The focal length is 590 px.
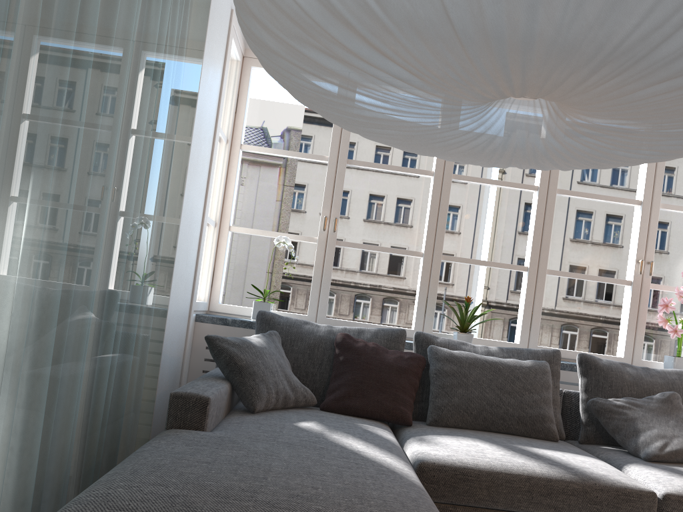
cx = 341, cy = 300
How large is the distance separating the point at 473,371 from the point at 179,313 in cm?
153

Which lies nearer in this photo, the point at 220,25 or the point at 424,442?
the point at 424,442

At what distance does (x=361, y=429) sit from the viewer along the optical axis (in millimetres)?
2565

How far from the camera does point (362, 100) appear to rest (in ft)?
4.78

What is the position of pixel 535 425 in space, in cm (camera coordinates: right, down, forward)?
(95, 61, 289)

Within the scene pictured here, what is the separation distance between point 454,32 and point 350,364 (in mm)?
2064

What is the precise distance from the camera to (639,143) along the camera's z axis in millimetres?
1472

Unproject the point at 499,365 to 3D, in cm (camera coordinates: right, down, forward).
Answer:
(82, 34, 304)

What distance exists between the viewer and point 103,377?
207cm

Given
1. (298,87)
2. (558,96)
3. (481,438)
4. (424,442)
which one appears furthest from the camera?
(481,438)

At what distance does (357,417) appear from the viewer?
9.36 ft

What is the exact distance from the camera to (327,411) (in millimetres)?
2869

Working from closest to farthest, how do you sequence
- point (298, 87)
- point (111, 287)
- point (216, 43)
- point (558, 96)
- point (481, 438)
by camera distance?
point (558, 96), point (298, 87), point (111, 287), point (481, 438), point (216, 43)

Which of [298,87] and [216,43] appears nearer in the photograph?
[298,87]

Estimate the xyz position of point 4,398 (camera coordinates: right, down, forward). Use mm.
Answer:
(-810, 236, 1417)

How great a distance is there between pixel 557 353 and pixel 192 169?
217 cm

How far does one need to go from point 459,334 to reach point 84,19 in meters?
2.63

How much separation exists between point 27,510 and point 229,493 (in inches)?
23.6

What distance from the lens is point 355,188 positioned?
197 ft

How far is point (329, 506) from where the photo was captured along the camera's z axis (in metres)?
1.50

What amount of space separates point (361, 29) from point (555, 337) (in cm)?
5279

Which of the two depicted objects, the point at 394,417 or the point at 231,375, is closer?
the point at 231,375

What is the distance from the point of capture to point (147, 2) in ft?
6.59
